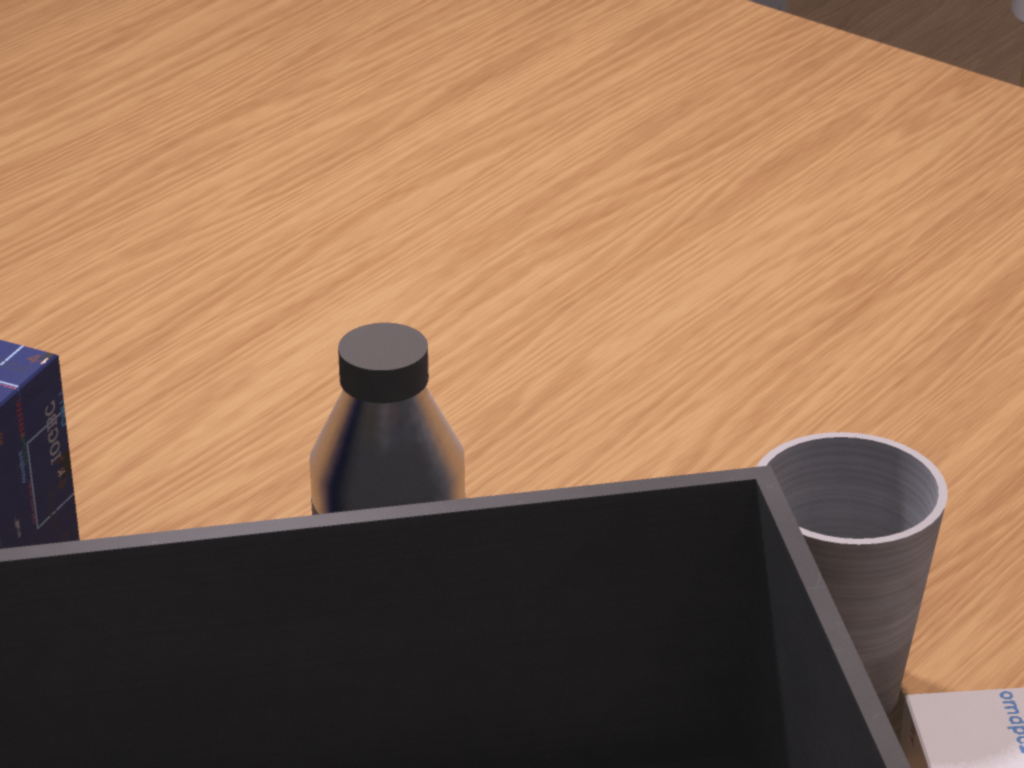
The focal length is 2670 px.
(1) Pixel (396, 347) is how far from the camera (meters)? A rough figure will do. Format: JSON
Solution: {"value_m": 0.89}
(2) Tell me the distance from the viewpoint to pixel (688, 503). I need it in meters. A rough figure will do. Format: JSON
Solution: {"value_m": 0.87}
(3) Estimate the distance that separates pixel (562, 226) and pixel (987, 137). I need it in meters. A rough figure will do. Format: JSON
Solution: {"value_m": 0.23}
(4) Checking: how far is pixel (562, 226) from my camera right now (meters)? A rough figure will do. Format: JSON
Solution: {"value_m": 1.26}
(5) Where along the depth axis is pixel (142, 697), counting from the camera (meters)? A rough figure will do. Format: JSON
Solution: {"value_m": 0.87}
